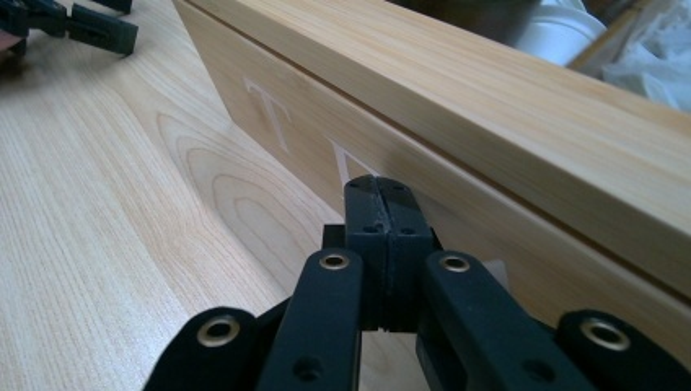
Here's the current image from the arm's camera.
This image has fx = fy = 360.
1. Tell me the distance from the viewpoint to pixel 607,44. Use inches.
I'd say 3.9 inches.
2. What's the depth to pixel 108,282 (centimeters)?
About 15.7 centimeters from the camera.
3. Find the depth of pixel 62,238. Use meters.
0.175 meters from the camera.
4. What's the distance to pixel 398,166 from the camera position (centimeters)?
Approximately 8.3 centimeters.
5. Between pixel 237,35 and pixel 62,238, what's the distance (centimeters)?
Best guess: 13.8 centimeters.
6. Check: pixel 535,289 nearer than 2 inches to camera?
no
